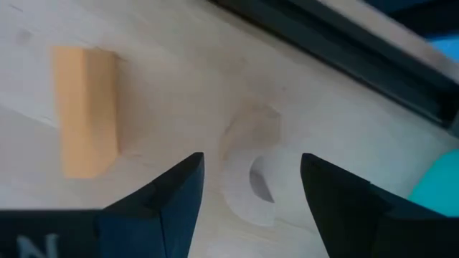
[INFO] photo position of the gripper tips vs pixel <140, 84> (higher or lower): Lower.
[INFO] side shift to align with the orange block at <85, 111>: Left: 7.2 cm.
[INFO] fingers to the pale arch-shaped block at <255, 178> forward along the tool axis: 3.2 cm.
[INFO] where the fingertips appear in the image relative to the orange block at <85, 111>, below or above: Below.
